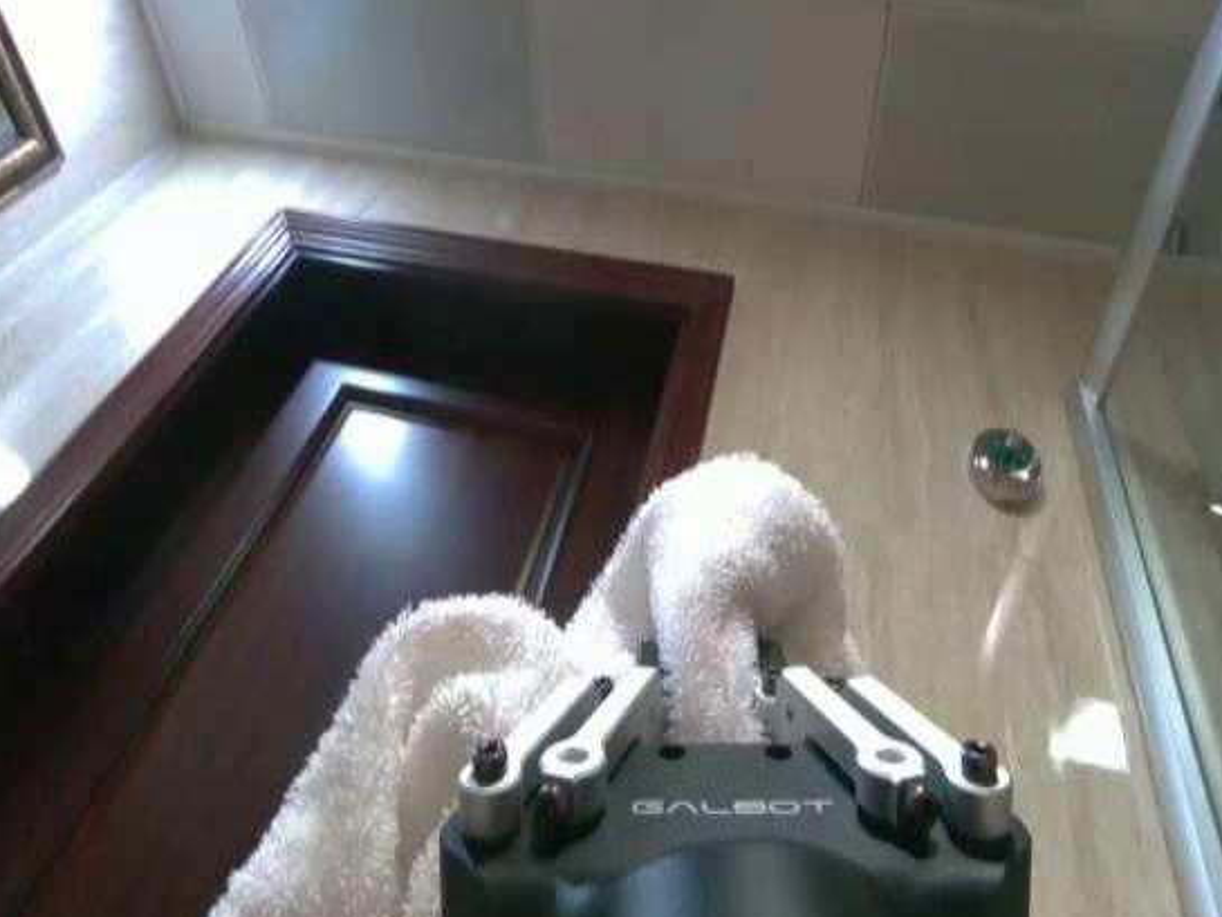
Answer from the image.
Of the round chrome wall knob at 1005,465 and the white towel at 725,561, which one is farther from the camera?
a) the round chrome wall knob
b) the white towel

a)

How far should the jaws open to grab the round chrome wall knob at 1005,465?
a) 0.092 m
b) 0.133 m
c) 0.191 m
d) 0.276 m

a)

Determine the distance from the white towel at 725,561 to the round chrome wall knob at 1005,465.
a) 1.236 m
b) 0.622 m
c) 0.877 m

c)

